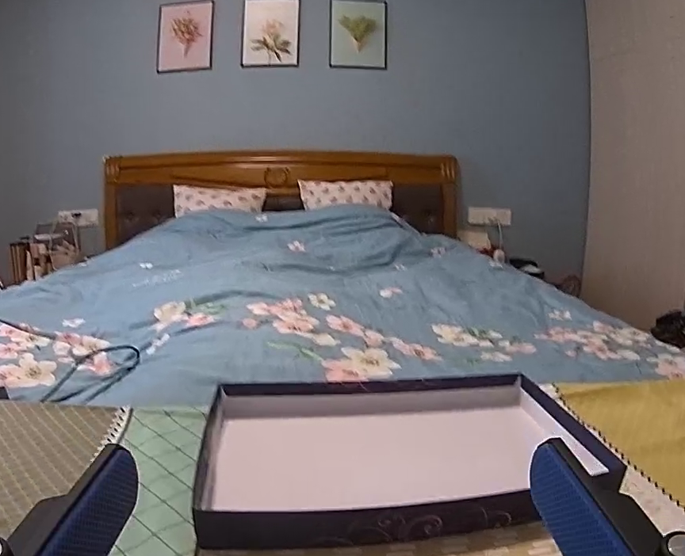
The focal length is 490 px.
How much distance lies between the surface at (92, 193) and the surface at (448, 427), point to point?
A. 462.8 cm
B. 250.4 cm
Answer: B
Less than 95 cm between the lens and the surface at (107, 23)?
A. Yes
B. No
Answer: B
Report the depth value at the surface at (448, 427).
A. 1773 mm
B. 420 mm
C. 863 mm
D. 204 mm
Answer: B
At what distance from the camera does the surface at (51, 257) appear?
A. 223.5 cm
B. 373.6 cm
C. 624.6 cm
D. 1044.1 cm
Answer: A
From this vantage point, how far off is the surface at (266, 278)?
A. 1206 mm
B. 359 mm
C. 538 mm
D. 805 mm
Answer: A
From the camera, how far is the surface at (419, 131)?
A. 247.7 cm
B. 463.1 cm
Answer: A
